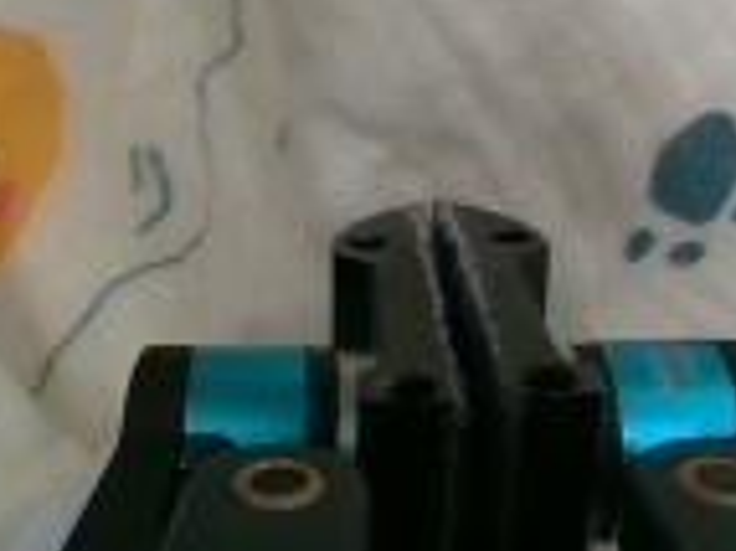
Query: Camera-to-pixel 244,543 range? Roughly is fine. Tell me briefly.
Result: The distance from the camera to pixel 244,543 is 7 cm.
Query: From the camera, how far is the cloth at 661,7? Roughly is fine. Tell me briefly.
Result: Measured from the camera, the cloth at 661,7 is 12 cm away.
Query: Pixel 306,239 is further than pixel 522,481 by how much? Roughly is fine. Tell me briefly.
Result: Along the optical axis, pixel 306,239 is offset behind pixel 522,481 by 3 cm.
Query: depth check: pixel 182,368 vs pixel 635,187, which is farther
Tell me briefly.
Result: Of pixel 182,368 and pixel 635,187, the camera is farther from pixel 635,187.
